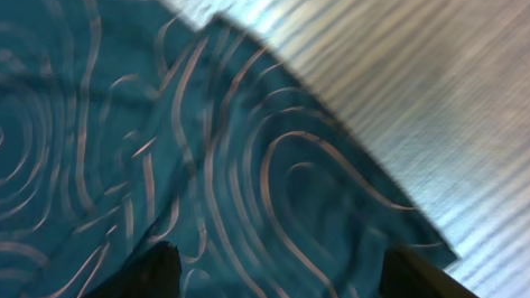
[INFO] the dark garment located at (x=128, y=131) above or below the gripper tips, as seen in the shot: above
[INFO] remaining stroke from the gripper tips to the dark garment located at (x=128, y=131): 12 centimetres
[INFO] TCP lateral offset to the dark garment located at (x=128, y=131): 9 centimetres to the left
